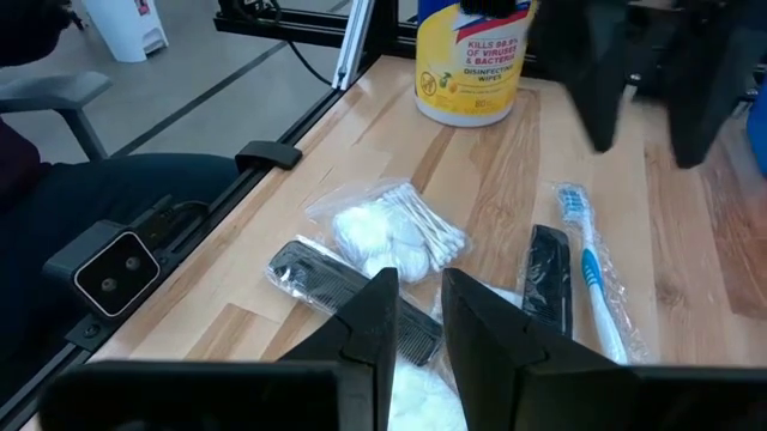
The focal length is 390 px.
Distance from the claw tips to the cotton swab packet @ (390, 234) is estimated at 16.3 cm.
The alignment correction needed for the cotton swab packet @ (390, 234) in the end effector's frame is 0.6 cm to the left and 5.1 cm down.
